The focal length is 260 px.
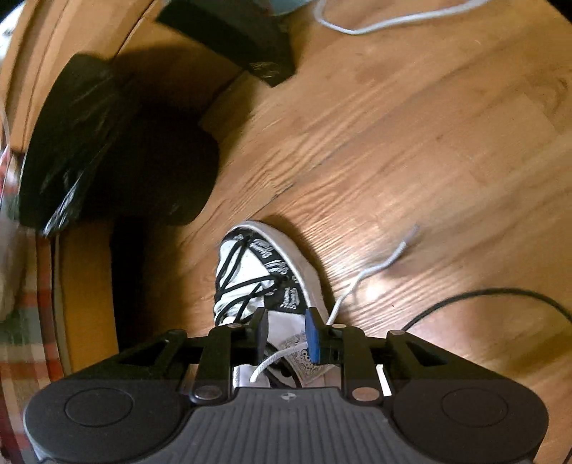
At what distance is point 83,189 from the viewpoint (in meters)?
0.248

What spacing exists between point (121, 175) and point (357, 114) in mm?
305

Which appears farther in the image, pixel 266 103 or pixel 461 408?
pixel 266 103

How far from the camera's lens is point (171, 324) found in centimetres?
46.8

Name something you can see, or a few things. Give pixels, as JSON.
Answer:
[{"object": "black cable", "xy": [506, 291]}, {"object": "white lace", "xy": [372, 271]}]

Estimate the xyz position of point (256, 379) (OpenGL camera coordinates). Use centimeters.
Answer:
(-2.2, -10.0, -19.4)

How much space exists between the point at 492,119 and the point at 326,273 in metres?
0.235

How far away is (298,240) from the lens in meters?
0.300

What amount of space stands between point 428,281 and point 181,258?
1.334 feet

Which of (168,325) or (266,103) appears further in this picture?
(168,325)

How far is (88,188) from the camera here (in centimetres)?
26.0

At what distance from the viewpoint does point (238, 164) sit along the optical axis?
15.45 inches

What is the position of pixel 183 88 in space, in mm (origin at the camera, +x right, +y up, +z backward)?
(-203, 330, -429)

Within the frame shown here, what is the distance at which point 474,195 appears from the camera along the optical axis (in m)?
0.183

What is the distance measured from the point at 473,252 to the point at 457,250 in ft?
0.050

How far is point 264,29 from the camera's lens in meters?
0.291

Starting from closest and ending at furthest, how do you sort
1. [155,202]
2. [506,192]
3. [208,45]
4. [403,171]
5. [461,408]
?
1. [461,408]
2. [506,192]
3. [403,171]
4. [208,45]
5. [155,202]

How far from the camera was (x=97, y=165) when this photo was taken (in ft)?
0.811
